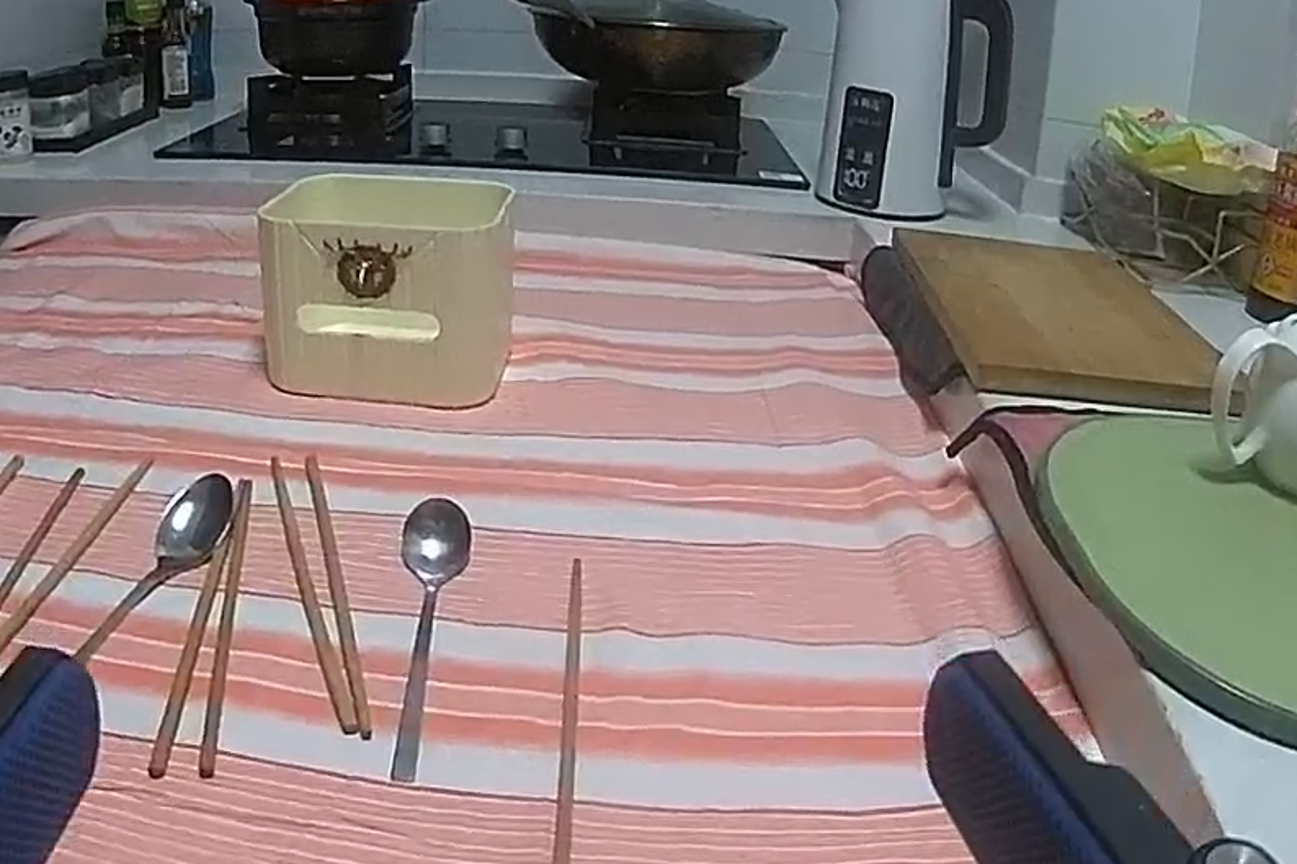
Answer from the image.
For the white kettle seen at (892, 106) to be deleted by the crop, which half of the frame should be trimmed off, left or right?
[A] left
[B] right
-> B
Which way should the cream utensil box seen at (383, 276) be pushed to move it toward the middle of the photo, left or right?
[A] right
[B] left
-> A
